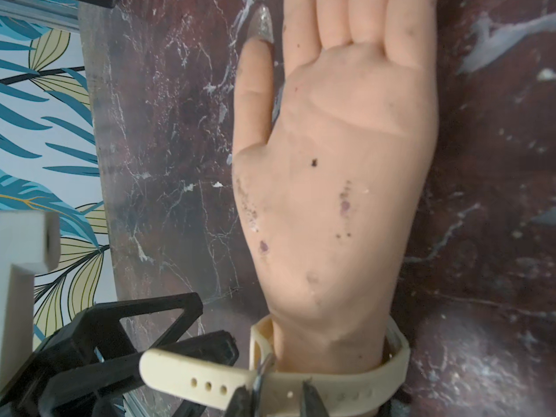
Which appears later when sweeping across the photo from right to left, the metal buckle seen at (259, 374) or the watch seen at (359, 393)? the metal buckle
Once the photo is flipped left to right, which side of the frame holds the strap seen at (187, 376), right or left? right
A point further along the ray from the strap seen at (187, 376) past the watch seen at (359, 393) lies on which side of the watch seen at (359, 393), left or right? right
